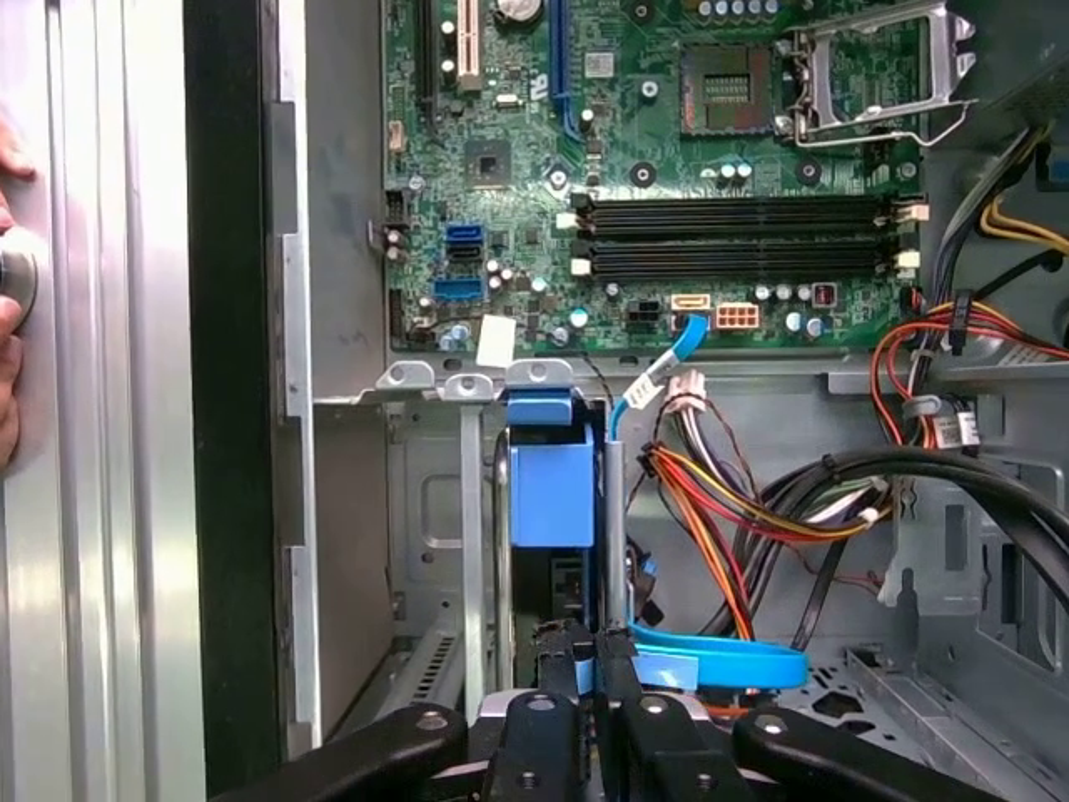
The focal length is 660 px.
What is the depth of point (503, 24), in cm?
30.6
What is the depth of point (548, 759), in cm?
9.4
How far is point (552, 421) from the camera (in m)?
0.166
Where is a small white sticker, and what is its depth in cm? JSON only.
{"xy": [495, 351], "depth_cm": 25.2}
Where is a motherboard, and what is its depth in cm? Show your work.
Position in the image: (603, 179)
Endpoints: (386, 177), (921, 177)
Span in pixels = 921 − 386 = 535 px
Physical span ≈ 24.6 cm
Depth = focal length × physical span ÷ span in pixels = 660 × 24.6 ÷ 535 = 30.3 cm
